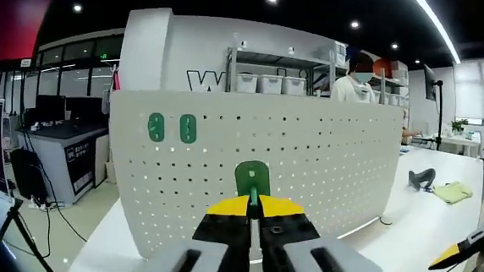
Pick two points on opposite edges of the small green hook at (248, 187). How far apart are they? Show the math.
Physical span ≈ 2.3 cm
Endpoints: (236, 188), (269, 186)
Span in pixels = √((269 − 236)² + (188 − 186)²) = 33 px
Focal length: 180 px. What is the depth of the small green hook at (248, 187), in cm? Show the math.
Distance from the camera = focal length × physical span / span in pixels = 180 × 2.3 / 33 = 12.5 cm
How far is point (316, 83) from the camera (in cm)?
304.4
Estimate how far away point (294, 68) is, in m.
2.97
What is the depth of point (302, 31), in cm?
303.1
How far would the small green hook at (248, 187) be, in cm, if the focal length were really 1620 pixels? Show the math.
Distance from the camera = focal length × physical span / span in pixels = 1620 × 2.3 / 33 = 112.9 cm
